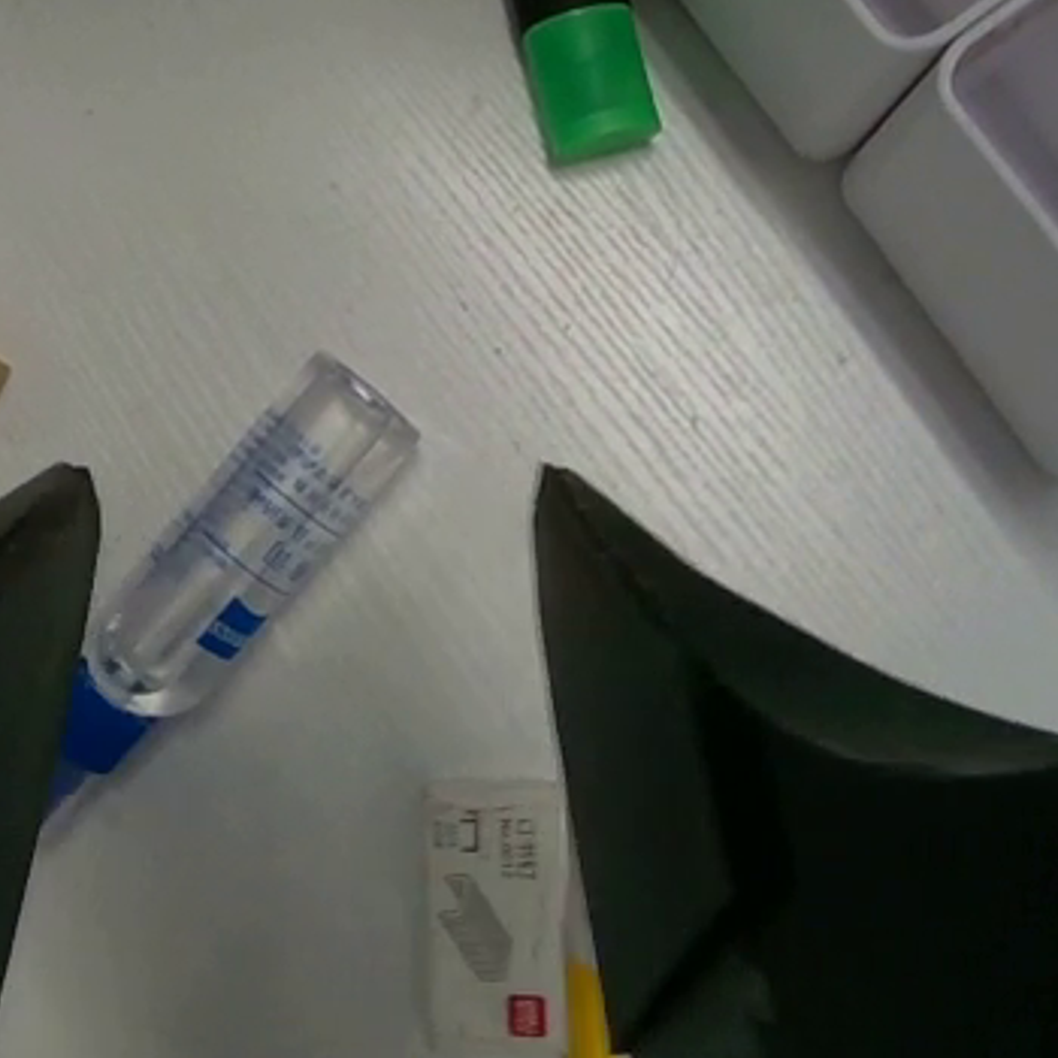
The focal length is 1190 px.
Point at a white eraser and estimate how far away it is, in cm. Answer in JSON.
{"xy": [494, 832], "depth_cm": 26.0}
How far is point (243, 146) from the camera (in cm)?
30.4
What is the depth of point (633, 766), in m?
0.094
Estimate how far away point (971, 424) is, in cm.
27.5
